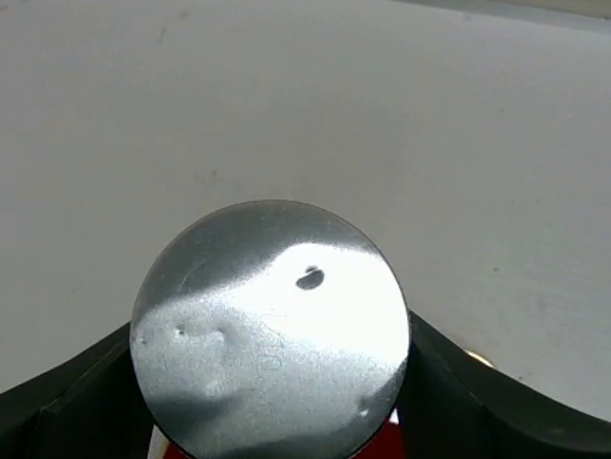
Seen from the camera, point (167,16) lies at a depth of 45 centimetres.
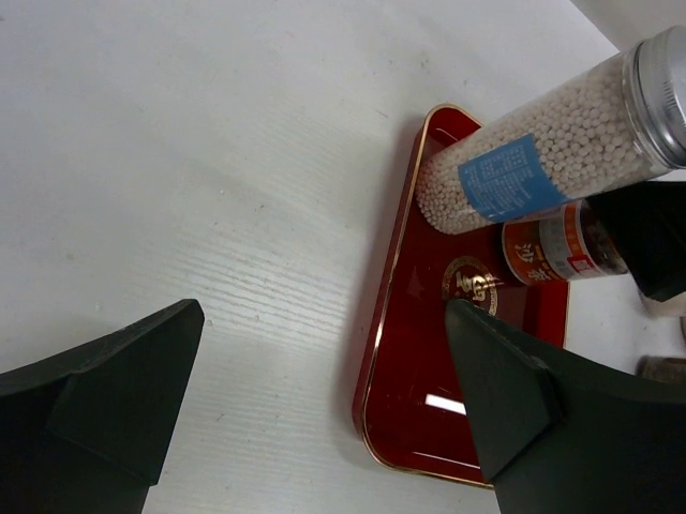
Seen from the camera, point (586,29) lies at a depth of 46 centimetres.
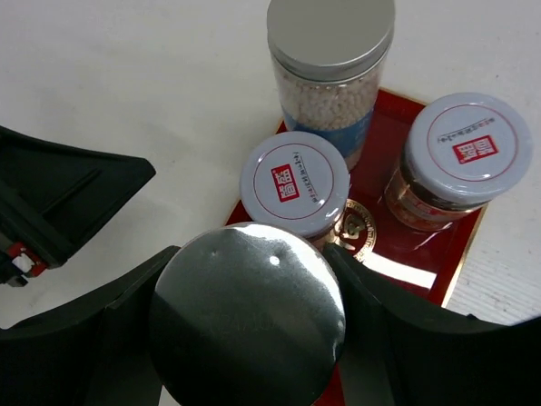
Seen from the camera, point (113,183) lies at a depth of 21 centimetres.
